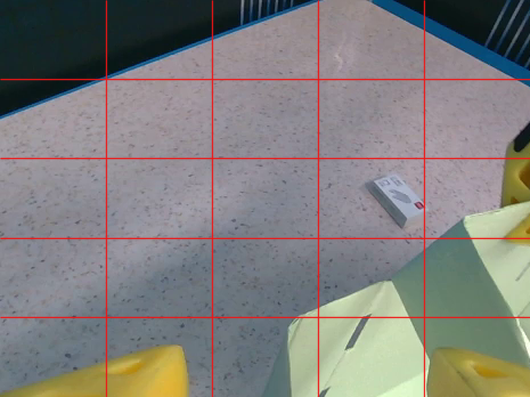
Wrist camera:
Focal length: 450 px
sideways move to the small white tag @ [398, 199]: 8.9 centimeters right
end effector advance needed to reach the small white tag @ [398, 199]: 32.9 centimeters
